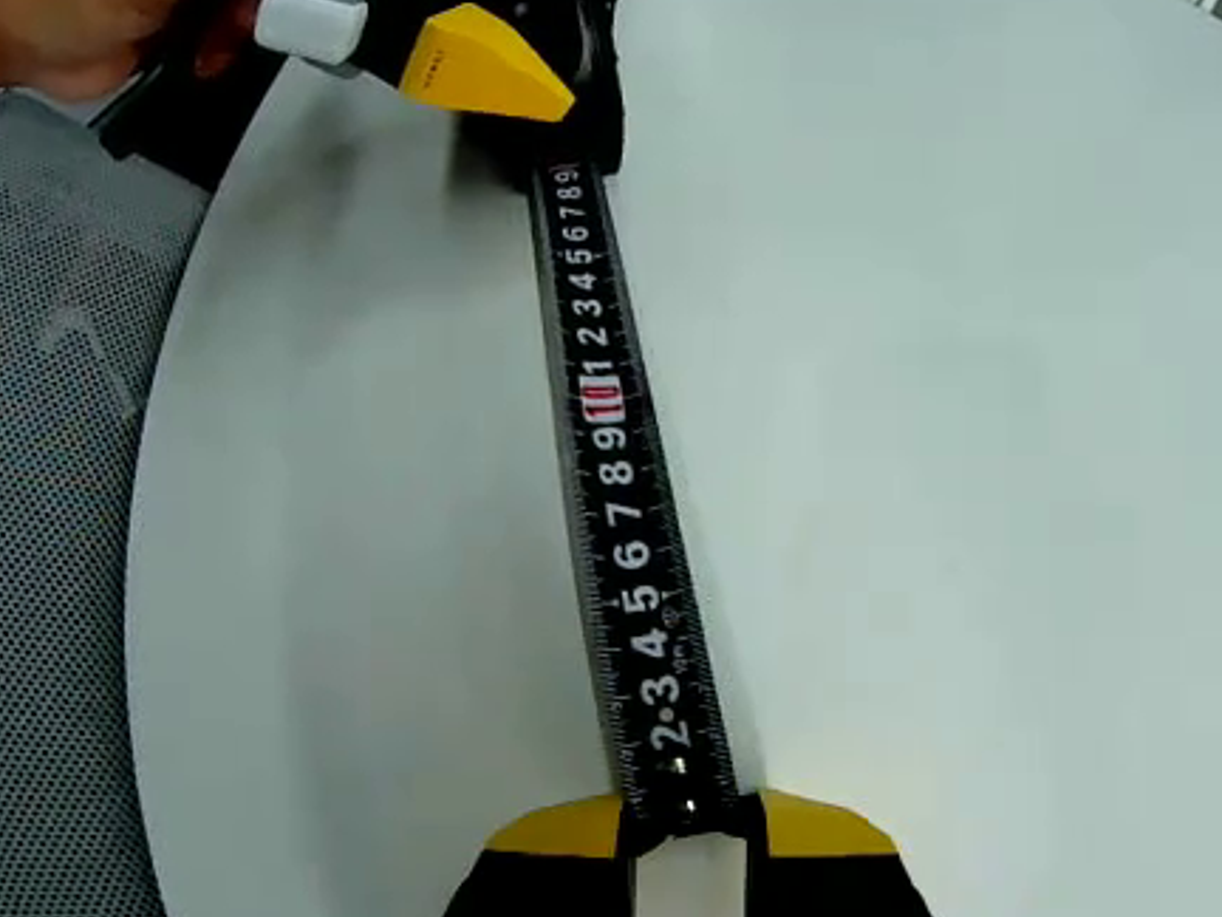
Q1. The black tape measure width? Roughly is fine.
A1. 22 mm.

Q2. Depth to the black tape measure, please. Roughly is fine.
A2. 118 mm.

